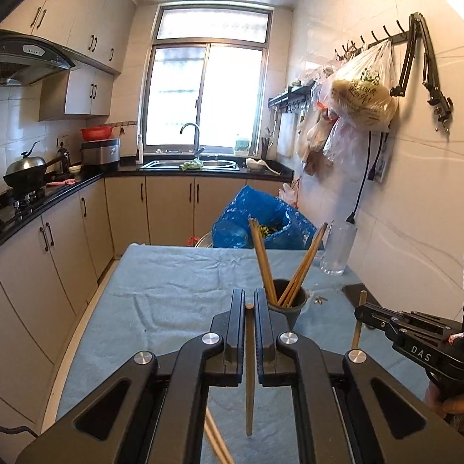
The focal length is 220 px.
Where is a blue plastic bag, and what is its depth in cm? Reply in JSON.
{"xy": [295, 232], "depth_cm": 80.3}
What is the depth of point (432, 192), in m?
0.436
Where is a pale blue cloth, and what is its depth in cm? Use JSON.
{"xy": [162, 297], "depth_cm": 45.4}
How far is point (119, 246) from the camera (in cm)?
162.2
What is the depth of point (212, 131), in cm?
190.5
